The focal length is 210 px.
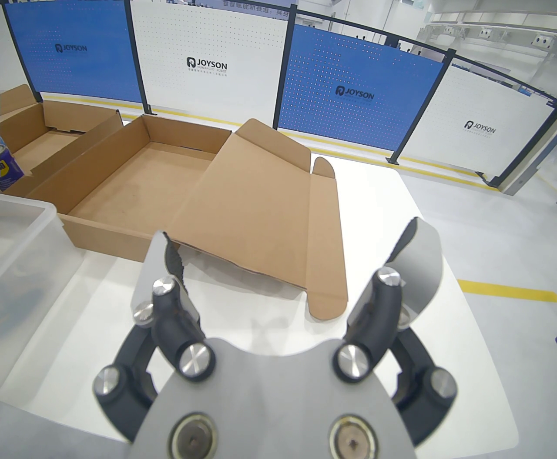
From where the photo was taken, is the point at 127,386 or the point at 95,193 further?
the point at 95,193

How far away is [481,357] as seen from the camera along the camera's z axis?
271 mm

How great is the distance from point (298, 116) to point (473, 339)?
2.384 meters

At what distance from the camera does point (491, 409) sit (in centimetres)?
22.7

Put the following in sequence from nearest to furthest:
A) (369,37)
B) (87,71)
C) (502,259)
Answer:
1. (502,259)
2. (369,37)
3. (87,71)

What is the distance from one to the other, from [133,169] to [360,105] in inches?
91.27

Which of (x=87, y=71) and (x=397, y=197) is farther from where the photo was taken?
(x=87, y=71)

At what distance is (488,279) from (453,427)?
5.785 feet

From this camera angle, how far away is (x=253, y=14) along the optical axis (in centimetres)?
169.9

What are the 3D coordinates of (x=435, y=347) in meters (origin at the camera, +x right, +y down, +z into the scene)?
(0.217, 0.174, 0.274)

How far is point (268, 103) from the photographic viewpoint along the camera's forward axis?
220.8 centimetres

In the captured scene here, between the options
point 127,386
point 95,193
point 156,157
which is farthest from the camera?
point 156,157

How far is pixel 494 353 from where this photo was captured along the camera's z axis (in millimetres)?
1042

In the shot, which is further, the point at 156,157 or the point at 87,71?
the point at 87,71

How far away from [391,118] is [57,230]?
8.733 ft

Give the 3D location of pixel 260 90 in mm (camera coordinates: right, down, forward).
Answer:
(-184, -1365, 2119)

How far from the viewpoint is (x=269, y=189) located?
0.390 meters

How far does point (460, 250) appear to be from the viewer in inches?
61.12

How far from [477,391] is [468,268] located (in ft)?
5.388

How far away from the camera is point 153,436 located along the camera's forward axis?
44 mm

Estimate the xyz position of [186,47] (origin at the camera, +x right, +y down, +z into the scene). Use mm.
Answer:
(-886, -1674, 1893)

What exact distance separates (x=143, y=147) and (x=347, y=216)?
1.615ft

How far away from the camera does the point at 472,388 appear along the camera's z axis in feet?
0.796
